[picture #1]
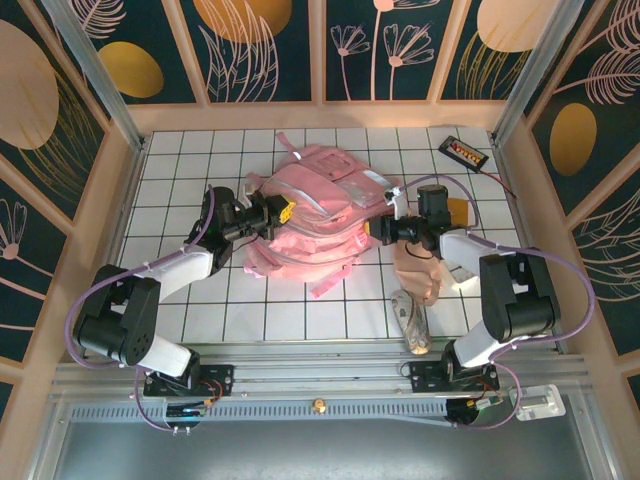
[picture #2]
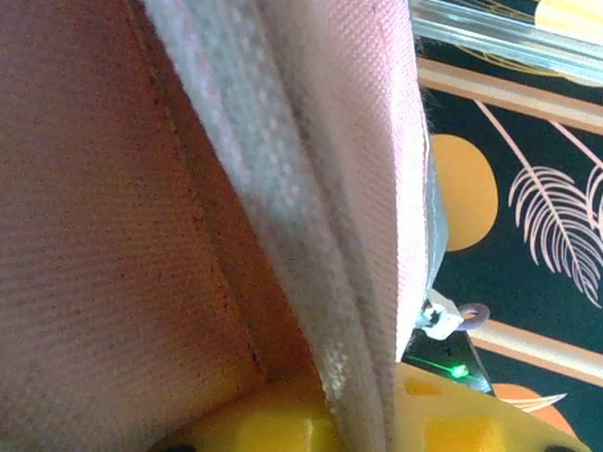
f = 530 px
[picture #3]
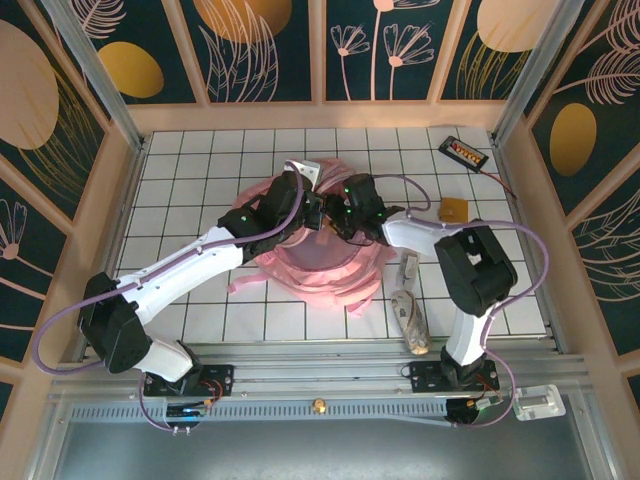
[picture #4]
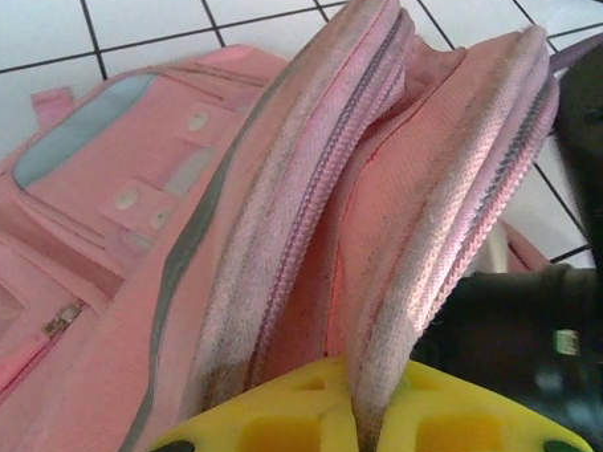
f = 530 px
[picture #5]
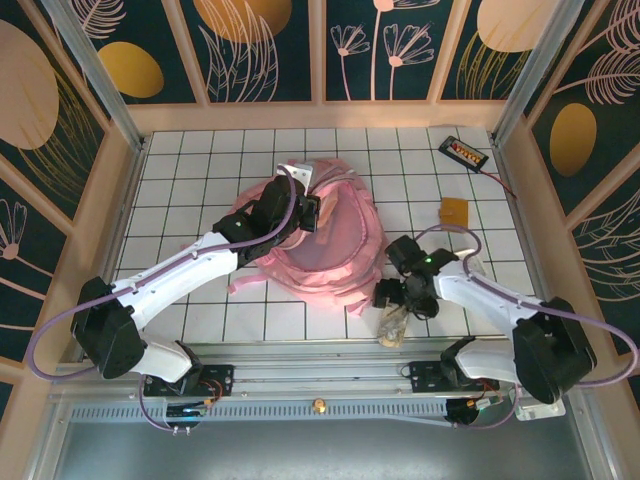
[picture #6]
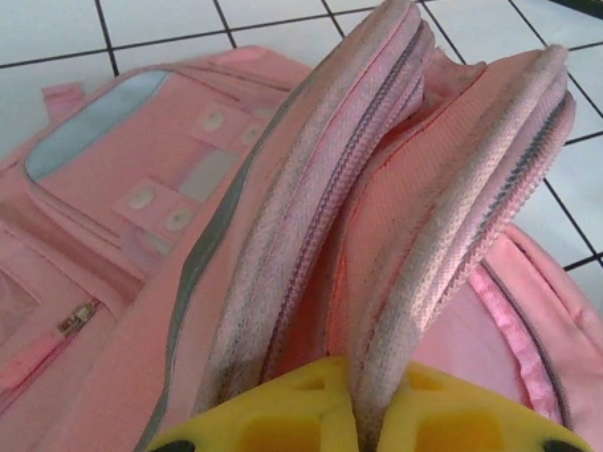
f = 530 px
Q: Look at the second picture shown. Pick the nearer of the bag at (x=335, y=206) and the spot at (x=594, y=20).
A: The bag at (x=335, y=206).
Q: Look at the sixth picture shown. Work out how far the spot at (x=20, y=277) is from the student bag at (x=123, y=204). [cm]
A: 6.5 cm.
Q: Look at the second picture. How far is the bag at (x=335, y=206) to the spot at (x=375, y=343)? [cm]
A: 1.9 cm.
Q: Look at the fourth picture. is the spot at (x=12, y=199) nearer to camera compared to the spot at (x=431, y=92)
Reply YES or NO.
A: NO.
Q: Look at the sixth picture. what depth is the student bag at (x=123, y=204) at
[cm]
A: 31.5 cm.
